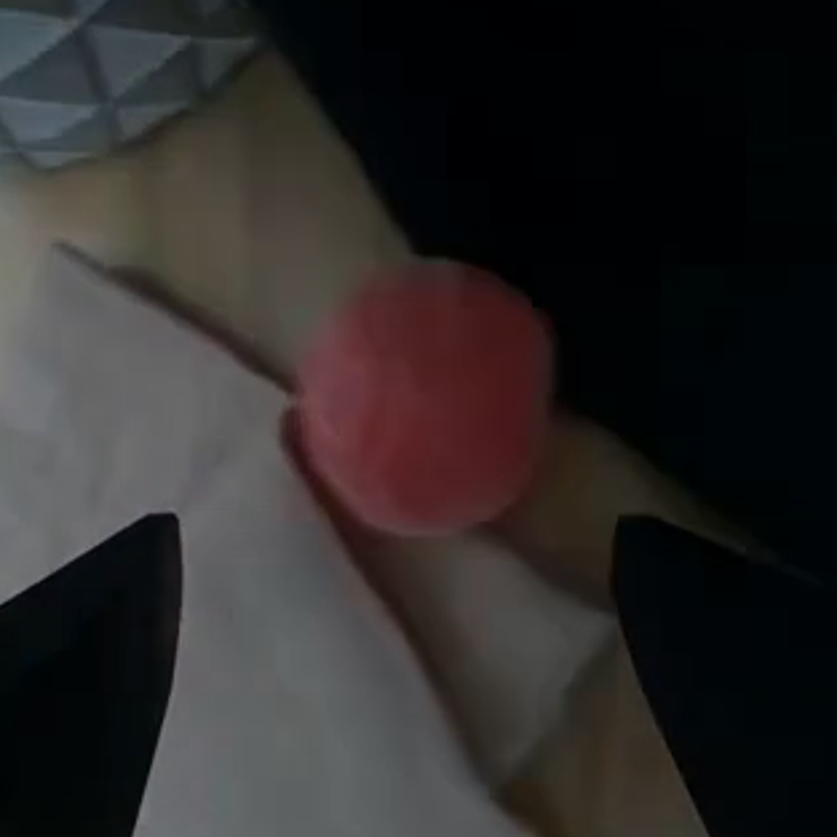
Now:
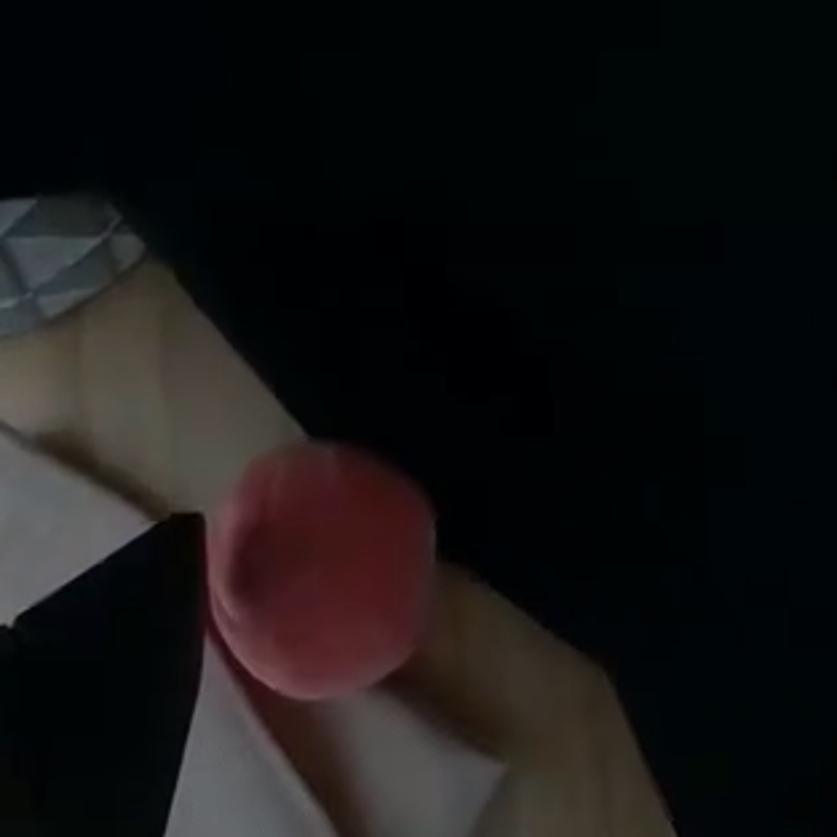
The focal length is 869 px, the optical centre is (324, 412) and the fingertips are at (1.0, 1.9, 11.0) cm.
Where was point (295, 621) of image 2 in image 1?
[400, 452]
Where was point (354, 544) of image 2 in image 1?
[461, 371]
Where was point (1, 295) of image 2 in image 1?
[80, 101]
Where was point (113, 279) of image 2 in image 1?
[196, 98]
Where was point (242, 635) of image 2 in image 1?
[335, 464]
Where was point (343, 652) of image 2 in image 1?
[449, 487]
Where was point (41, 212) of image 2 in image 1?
out of view
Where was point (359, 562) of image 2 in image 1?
[466, 391]
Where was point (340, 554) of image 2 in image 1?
[446, 381]
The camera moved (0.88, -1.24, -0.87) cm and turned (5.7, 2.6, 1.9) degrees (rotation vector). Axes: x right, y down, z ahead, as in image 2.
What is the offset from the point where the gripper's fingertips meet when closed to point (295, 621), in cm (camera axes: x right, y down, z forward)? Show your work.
Match in image 1: (400, 452)
Lens distortion: small
Corrected for the turn = (400, 452) rotated by (-5.7, -2.6, -1.9) degrees = (364, 537)
Disparity in y = 537 - 621 = -84 px
Pixels from centre = 537 - 412 = 125 px
Depth = (focal length × move down - pixels from centre × move ahead) / disparity = (869 × (-1.24) - 125 × (-0.87)) / (-84) = (-1077.56 - (-108.75)) / (-84) = -968.81 / (-84) = 11.5 cm
Right of the camera = (x - centre x) × depth / focal length = (295 - 324) × 11.5 / 869 = -0.4 cm
Down from the camera = (y - centre y) × depth / focal length = (621 - 412) × 11.5 / 869 = 2.8 cm
From the fingertips = (right, down, depth) - fingertips = (-0.4, 2.8, 11.5) - (1.0, 1.9, 11.0) = (-1.4, 0.9, 0.5) cm
Would closing now pinch that exact spot? maybe
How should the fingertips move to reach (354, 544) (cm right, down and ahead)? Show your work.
Match in image 1: (461, 371)
Lens distortion: small
Corrected for the turn = (461, 371) rotated by (-5.7, -2.6, -1.9) degrees = (421, 454)
Disparity in y = 454 - 544 = -90 px
Pixels from centre = 454 - 412 = 42 px
Depth = (focal length × move down - pixels from centre × move ahead) / disparity = (869 × (-1.24) - 42 × (-0.87)) / (-90) = (-1077.56 - (-36.54)) / (-90) = -1041.02 / (-90) = 11.6 cm
Right of the camera = (x - centre x) × depth / focal length = (354 - 324) × 11.6 / 869 = 0.4 cm
Down from the camera = (y - centre y) × depth / focal length = (544 - 412) × 11.6 / 869 = 1.8 cm
From the fingertips = (right, down, depth) - fingertips = (0.4, 1.8, 11.6) - (1.0, 1.9, 11.0) = (-0.6, -0.1, 0.6) cm
Would closing now pinch that exact spot? maybe
